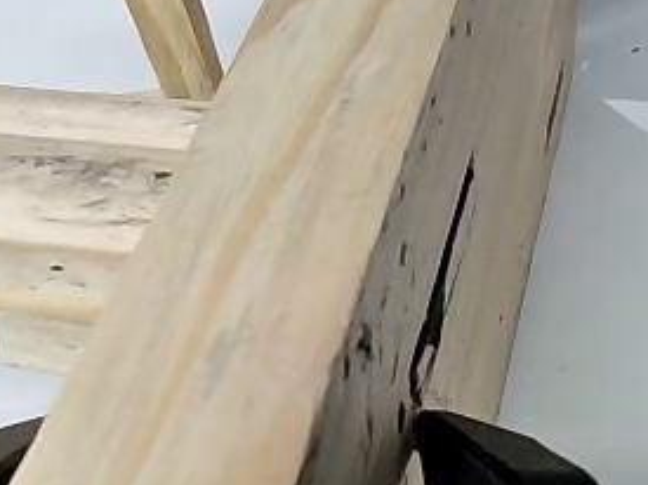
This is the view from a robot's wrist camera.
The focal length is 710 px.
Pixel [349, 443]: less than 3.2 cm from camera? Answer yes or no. no
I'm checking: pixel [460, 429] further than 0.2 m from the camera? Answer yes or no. no
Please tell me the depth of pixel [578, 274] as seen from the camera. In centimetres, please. Depth: 22.2 cm.
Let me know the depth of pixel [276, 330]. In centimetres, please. 6.9 cm.
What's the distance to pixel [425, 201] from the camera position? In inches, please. The depth is 3.6 in.
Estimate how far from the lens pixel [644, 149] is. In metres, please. 0.249 m or so.
